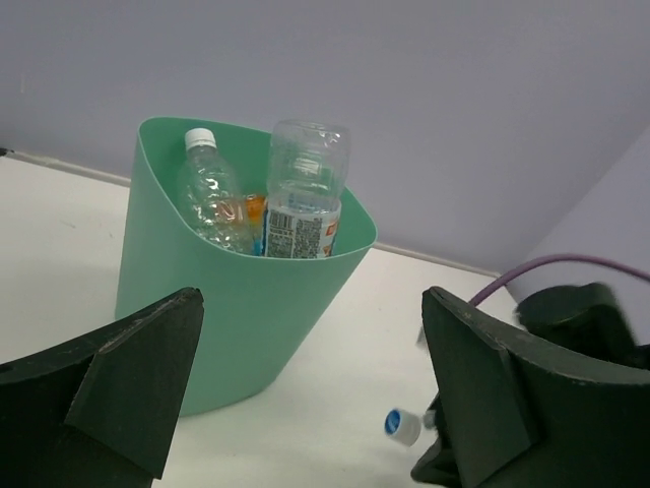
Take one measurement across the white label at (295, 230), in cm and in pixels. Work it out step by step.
True size ≈ 6.2 cm
Endpoints: (264, 230), (335, 232)
Apparent size = √((335 − 264)² + (232 − 230)²) = 71 px
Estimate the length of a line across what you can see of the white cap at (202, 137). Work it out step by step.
True size ≈ 2.8 cm
Endpoints: (185, 139), (214, 136)
Apparent size = √((214 − 185)² + (139 − 136)²) = 29 px
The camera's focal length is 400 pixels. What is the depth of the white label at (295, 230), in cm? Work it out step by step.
Depth = focal length × true size ÷ apparent size = 400 × 6.2 ÷ 71 = 34.9 cm
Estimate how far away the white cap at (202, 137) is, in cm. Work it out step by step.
Depth = focal length × true size ÷ apparent size = 400 × 2.8 ÷ 29 = 38.6 cm
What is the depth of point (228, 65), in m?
0.632
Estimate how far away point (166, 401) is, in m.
0.117
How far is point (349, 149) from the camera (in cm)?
76.8
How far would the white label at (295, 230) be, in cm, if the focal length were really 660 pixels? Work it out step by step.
Depth = focal length × true size ÷ apparent size = 660 × 6.2 ÷ 71 = 57.6 cm
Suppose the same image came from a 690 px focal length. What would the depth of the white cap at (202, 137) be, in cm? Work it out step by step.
Depth = focal length × true size ÷ apparent size = 690 × 2.8 ÷ 29 = 66.6 cm
